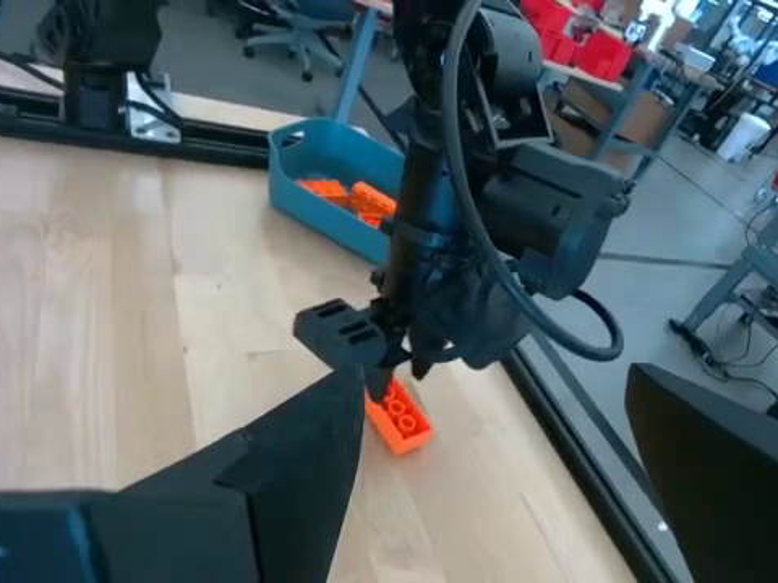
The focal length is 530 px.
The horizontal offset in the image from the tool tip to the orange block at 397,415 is 0.05 m left.
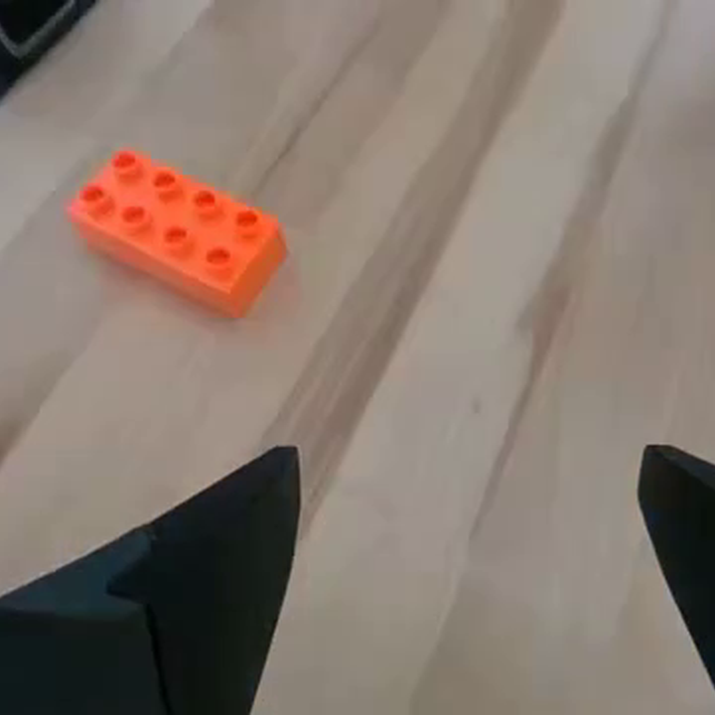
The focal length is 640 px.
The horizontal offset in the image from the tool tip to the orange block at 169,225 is 0.09 m left.
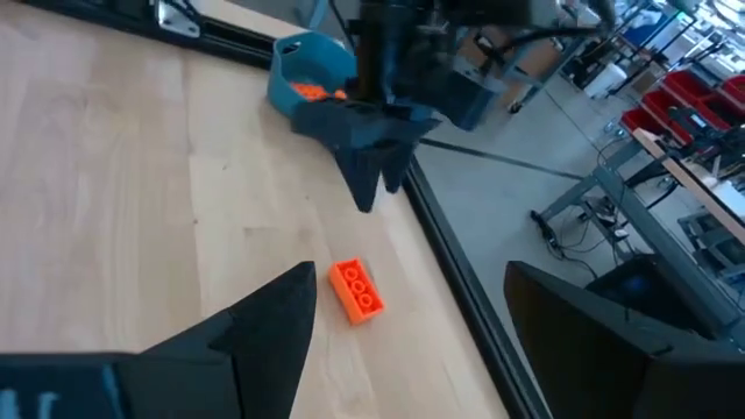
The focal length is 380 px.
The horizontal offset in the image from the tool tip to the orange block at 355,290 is 0.03 m left.
